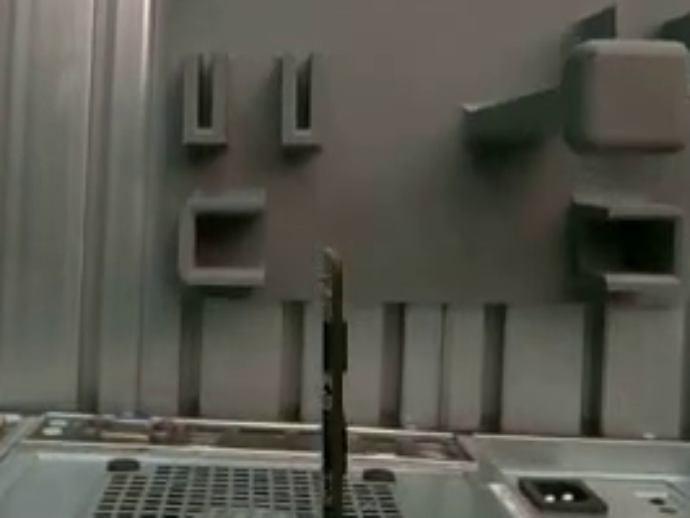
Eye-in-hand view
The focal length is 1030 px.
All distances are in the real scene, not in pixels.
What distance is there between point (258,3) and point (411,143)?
8.0 centimetres
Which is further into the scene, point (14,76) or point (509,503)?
Point (14,76)
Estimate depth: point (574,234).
40.6 centimetres
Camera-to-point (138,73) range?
39.2 centimetres
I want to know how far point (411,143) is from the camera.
40.0 centimetres
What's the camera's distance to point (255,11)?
39.0 centimetres
